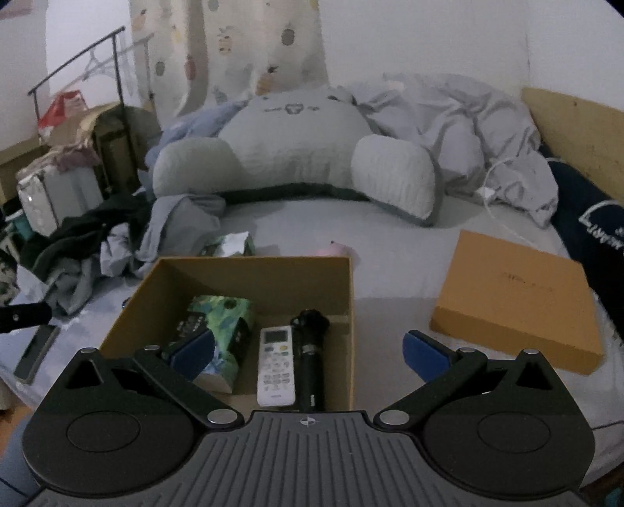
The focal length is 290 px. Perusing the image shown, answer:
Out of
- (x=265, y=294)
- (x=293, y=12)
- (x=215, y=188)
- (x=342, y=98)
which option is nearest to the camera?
(x=265, y=294)

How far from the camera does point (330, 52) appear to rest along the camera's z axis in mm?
1078

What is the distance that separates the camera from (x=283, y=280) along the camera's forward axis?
38.9 cm

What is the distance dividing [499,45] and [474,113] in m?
0.566

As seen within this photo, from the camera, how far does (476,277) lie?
0.398 meters

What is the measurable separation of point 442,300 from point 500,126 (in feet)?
2.771

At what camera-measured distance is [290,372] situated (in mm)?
333

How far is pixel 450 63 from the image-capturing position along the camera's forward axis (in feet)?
3.268

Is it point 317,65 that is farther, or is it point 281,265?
point 317,65

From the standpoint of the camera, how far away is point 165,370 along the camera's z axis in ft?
0.230

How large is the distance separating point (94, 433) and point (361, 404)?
31.6 cm

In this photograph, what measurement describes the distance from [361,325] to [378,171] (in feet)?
1.242

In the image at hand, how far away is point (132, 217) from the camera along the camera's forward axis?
1.844 feet

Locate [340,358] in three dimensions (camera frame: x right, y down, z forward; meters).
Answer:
(0.040, 0.126, 0.362)

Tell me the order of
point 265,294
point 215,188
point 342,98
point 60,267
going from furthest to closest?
1. point 342,98
2. point 215,188
3. point 60,267
4. point 265,294

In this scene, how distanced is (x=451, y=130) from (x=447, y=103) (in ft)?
0.488

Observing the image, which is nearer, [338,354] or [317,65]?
[338,354]

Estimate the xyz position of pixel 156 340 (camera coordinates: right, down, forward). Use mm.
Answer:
(-213, 111, 362)

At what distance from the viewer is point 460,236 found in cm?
49.5

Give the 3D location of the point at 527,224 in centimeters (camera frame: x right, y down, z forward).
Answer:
(57.6, -9.7, 61.1)

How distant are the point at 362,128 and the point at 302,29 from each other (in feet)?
2.623

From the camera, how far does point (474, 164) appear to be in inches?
27.92

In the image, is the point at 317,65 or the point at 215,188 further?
the point at 317,65
